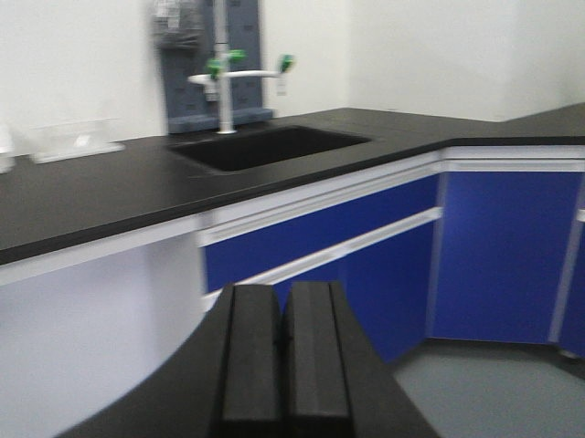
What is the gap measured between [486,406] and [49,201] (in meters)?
1.20

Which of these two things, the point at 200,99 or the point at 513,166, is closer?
the point at 513,166

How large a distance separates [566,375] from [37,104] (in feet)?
5.62

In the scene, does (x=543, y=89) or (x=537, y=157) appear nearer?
(x=537, y=157)

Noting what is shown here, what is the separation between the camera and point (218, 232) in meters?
0.90

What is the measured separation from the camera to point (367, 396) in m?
0.07

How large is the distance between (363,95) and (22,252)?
1481mm

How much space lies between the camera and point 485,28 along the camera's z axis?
1403 mm

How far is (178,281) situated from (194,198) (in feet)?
0.84

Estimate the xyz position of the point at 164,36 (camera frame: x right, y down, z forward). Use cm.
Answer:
(-35.3, -49.2, 136.9)

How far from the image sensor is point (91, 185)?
0.96 meters

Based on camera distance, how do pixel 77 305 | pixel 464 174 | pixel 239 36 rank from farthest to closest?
pixel 239 36 > pixel 464 174 > pixel 77 305

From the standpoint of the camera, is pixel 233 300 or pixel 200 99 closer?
pixel 233 300

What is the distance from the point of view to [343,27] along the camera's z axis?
5.974ft

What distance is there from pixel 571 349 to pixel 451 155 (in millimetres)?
714

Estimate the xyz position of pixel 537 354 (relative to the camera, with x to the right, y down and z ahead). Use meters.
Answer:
(0.790, 0.484, 1.406)

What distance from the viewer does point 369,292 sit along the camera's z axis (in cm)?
124.3

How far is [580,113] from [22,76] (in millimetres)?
1760

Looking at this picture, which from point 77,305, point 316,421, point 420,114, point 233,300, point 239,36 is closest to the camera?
point 316,421

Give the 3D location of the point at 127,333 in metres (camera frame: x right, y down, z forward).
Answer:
(-0.418, 0.367, 1.228)

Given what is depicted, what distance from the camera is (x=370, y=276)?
4.033 feet

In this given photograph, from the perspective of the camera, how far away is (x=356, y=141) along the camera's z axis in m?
1.34

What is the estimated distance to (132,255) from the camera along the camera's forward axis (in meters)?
1.17
